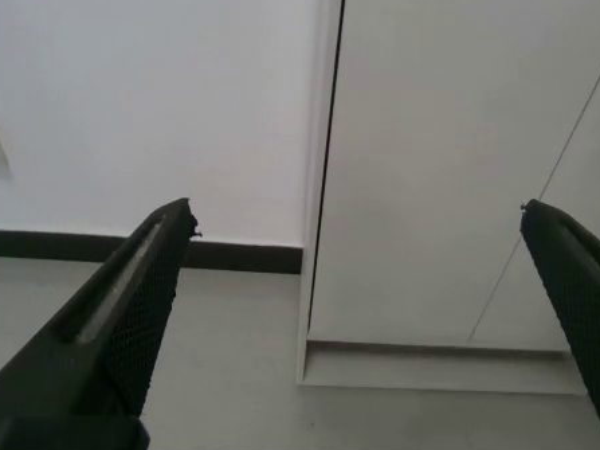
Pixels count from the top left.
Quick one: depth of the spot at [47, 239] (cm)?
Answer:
74.6 centimetres.
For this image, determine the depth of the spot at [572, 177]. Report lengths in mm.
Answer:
398 millimetres.
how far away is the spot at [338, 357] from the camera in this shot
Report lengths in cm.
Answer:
65.0 centimetres.
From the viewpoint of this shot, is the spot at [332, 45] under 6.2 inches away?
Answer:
No.
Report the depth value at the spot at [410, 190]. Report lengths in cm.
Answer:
40.8 centimetres.
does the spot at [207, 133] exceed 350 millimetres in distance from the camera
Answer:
Yes.
